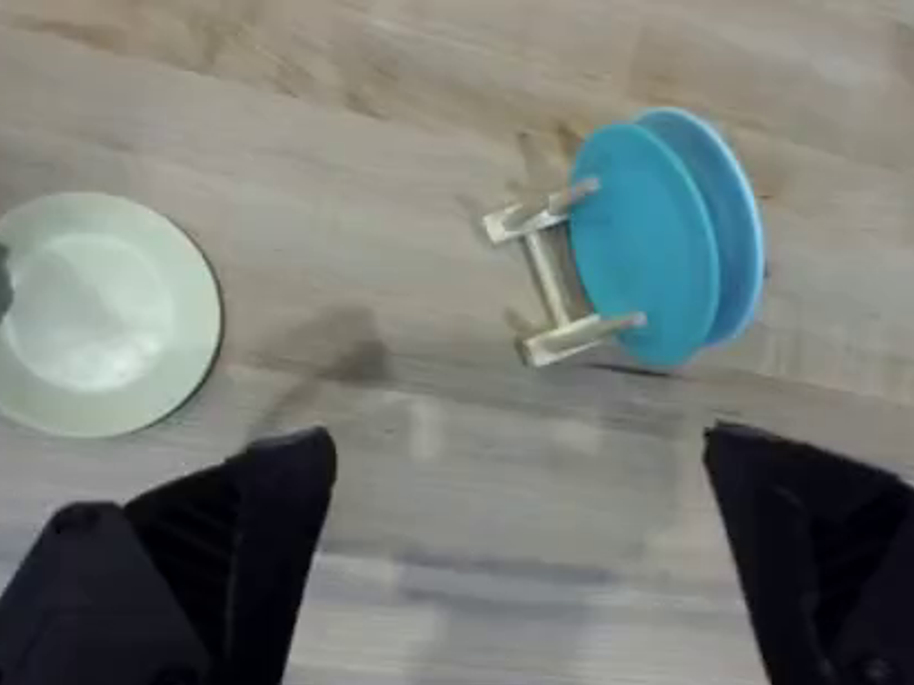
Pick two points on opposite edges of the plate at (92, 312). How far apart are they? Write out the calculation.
True size ≈ 11.5 cm
Edges: (52, 435), (130, 201)
Size in pixels = √((130 − 52)² + (435 − 201)²) = 247 px
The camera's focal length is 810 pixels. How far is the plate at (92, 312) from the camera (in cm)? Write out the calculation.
Depth = focal length × true size / size in pixels = 810 × 11.5 / 247 = 37.7 cm
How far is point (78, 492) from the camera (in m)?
0.386
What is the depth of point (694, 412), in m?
0.461
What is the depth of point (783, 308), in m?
0.475
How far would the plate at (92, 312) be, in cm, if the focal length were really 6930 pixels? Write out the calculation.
Depth = focal length × true size / size in pixels = 6930 × 11.5 / 247 = 322.7 cm
